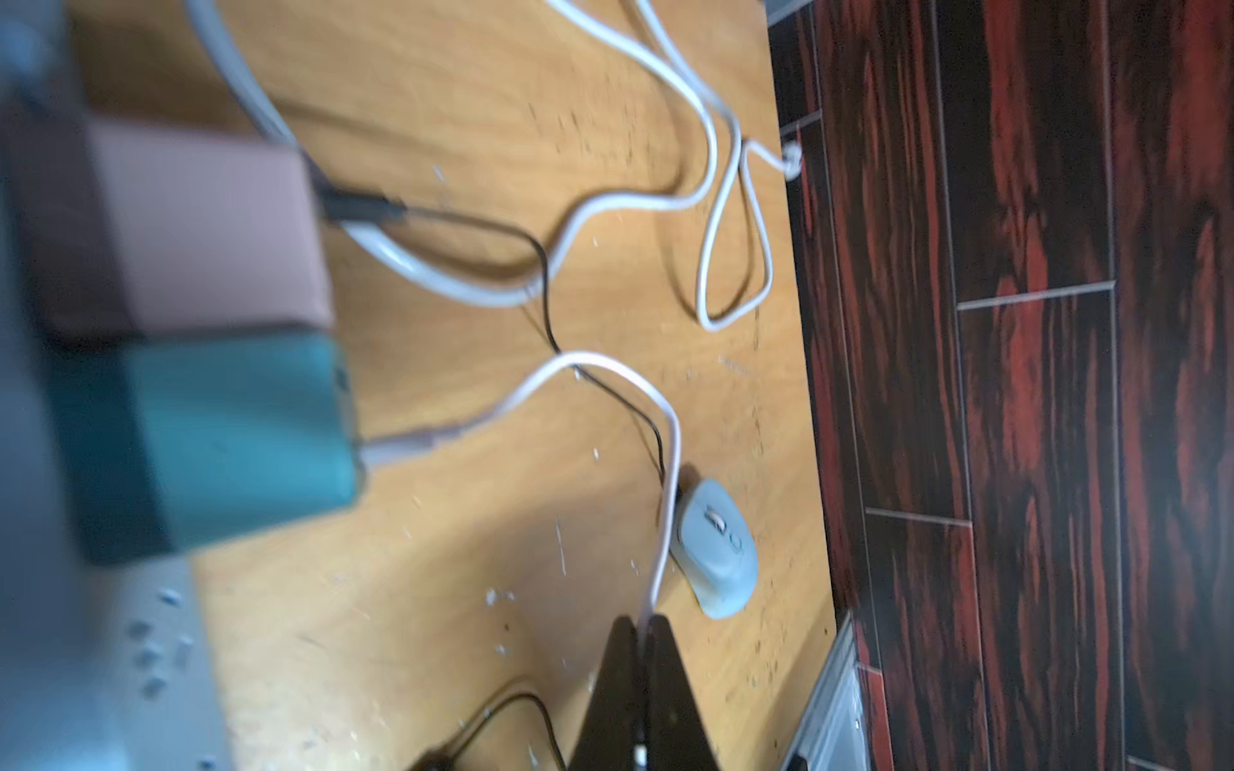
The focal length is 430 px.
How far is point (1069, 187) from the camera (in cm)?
37.9
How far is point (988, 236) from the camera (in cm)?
41.8
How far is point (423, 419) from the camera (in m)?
0.175
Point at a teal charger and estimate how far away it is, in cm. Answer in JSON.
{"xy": [203, 432], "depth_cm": 8.6}
